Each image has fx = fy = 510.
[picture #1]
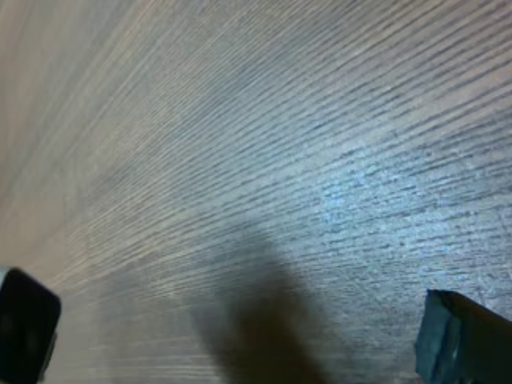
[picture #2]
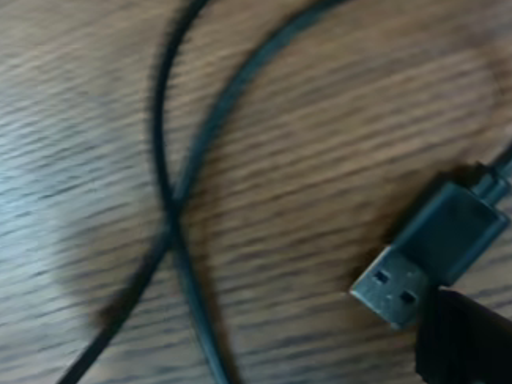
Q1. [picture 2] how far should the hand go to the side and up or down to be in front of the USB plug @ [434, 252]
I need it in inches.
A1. right by 1.9 inches / up by 0.4 inches

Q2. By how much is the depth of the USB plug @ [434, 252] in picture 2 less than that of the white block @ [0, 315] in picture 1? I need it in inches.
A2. 4.4 inches

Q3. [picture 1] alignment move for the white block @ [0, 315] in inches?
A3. left by 3.0 inches / down by 3.4 inches

